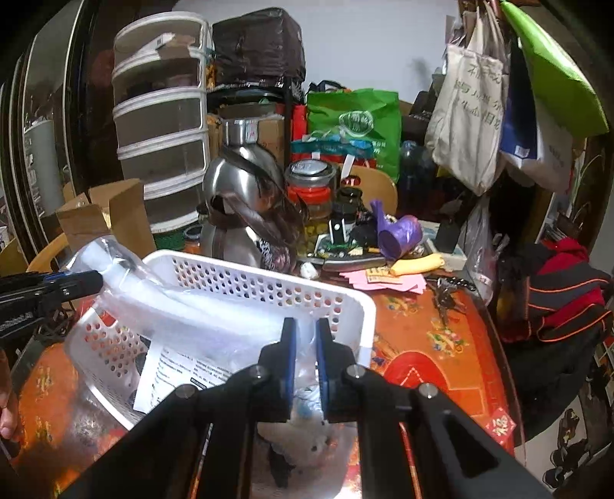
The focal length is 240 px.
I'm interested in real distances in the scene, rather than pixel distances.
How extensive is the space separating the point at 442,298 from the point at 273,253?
318 mm

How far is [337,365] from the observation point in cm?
8.6

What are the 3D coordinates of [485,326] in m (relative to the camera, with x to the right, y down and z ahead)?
(0.348, 0.120, 0.341)

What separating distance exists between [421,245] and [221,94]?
2.810 feet

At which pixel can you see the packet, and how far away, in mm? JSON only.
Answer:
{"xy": [199, 307], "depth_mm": 149}

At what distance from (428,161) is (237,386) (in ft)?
3.354

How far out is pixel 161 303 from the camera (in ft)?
0.499

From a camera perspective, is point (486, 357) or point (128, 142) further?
point (128, 142)

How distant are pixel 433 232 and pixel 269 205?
18.24 inches

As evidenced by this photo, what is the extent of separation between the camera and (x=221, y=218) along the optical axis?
0.306 m

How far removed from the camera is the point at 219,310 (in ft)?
0.476

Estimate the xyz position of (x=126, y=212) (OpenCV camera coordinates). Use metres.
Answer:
(-0.337, -0.097, 0.347)

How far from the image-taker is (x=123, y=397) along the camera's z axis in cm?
19.2

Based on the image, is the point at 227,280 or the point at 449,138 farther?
the point at 449,138

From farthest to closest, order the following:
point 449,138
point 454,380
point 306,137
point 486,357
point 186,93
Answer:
point 306,137 > point 449,138 > point 186,93 > point 486,357 > point 454,380

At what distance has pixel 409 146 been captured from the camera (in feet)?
2.662

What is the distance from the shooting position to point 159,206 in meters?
0.445

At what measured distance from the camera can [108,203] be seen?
28.6 cm
